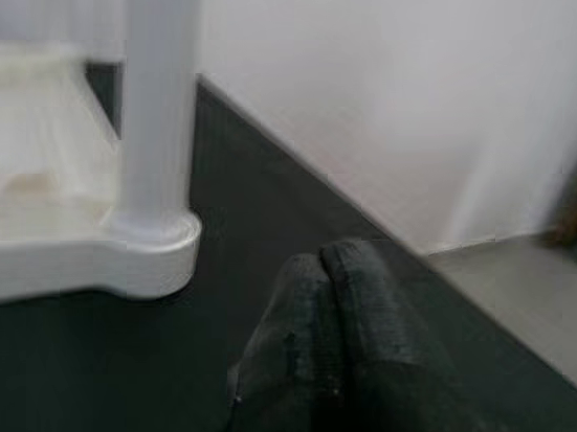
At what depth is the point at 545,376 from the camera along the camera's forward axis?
0.277 m

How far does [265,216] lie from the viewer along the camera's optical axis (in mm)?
368

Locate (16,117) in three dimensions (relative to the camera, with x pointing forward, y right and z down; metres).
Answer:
(0.382, -0.240, -0.087)

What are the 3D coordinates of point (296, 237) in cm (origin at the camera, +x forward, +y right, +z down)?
(34.6, 0.7, 1.8)

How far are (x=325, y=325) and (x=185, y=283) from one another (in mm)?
210

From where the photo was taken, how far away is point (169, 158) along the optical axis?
0.238 metres

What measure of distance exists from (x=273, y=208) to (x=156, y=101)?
0.590 ft

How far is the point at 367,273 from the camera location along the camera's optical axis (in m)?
0.075

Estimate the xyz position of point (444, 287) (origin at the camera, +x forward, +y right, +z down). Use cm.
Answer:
(34.0, 12.6, 5.7)

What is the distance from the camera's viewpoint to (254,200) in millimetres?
390

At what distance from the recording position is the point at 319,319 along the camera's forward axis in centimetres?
6.8

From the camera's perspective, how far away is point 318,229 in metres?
0.367

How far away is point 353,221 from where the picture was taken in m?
0.393

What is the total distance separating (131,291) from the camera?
0.248 m

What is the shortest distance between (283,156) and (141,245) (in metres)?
0.279

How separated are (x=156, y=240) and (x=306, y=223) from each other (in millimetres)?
156

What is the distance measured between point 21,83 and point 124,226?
31.7cm
